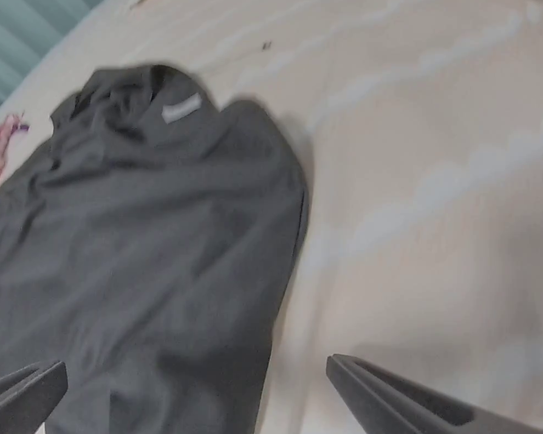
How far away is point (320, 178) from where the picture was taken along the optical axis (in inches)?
5.97

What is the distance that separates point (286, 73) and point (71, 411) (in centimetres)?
27.8

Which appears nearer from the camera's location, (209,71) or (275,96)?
(275,96)

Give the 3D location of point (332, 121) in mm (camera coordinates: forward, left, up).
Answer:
(165, -37, 54)

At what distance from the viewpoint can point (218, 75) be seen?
0.766 feet

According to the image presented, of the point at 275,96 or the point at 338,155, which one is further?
the point at 275,96

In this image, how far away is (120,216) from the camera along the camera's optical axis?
0.606 ft

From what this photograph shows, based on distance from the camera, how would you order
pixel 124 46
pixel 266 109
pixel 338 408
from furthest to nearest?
pixel 124 46 → pixel 266 109 → pixel 338 408

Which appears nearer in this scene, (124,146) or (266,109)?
(266,109)

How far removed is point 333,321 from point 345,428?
0.146ft

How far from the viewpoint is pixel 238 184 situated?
15.8cm

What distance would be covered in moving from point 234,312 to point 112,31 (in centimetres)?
64.1

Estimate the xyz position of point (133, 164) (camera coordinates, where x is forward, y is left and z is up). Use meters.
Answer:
(0.206, 0.108, 0.043)

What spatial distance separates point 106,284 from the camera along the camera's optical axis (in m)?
0.16

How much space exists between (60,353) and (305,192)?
0.20 m

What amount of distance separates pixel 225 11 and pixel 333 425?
1.278 ft

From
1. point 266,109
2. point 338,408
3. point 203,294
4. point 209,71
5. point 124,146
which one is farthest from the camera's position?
point 209,71

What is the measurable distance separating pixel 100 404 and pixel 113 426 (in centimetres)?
2.0

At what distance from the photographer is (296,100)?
18.5 centimetres

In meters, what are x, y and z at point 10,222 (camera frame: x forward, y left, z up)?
(0.269, 0.336, -0.006)

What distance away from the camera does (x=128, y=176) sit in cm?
20.1

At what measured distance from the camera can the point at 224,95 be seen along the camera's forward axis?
216mm

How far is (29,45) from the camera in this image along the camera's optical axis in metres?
1.03
